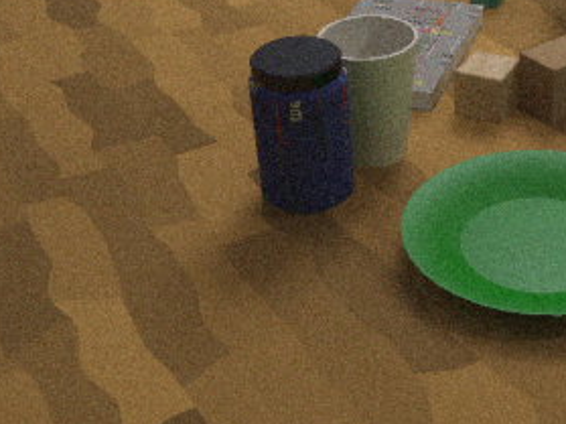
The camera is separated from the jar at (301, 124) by 86.0 centimetres.
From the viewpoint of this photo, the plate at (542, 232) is 85.8 centimetres away.
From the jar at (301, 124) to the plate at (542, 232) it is 20.8 centimetres.
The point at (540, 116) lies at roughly 100.7 centimetres from the camera.
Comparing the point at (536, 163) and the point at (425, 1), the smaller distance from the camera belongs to the point at (536, 163).
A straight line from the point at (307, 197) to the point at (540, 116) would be 25.6 centimetres long.
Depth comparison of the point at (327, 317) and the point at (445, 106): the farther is the point at (445, 106).
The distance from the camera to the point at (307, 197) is 89.9 centimetres.
